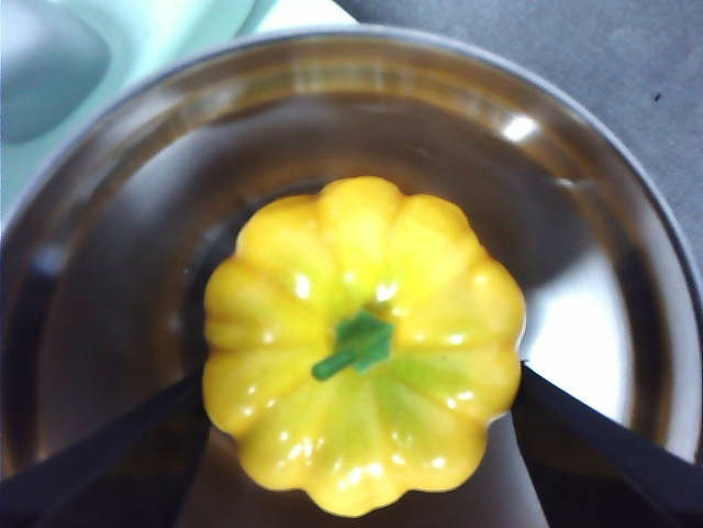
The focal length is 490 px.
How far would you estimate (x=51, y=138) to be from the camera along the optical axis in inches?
5.29

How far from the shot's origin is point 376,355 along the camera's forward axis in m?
0.09

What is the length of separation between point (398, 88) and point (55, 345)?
3.71 inches

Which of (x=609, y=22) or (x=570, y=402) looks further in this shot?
(x=609, y=22)

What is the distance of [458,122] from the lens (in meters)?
0.11

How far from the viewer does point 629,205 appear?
101 mm

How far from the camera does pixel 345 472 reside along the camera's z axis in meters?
0.09

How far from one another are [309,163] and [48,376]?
0.08 metres

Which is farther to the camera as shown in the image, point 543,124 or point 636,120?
point 636,120

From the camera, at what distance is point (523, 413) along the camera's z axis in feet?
0.35

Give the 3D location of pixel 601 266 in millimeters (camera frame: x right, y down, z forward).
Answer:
(54, 1, 112)

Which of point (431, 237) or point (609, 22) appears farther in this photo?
point (609, 22)

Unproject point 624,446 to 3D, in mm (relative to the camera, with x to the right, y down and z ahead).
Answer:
(44, 31, 83)

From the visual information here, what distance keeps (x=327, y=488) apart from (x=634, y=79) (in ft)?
0.81

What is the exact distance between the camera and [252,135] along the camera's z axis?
115 mm

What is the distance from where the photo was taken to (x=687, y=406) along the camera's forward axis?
0.10 metres

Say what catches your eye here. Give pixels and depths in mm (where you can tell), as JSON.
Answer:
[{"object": "yellow pumpkin", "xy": [353, 330], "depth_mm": 95}, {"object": "steel bowl", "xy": [594, 307]}]

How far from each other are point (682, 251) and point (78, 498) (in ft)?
0.38
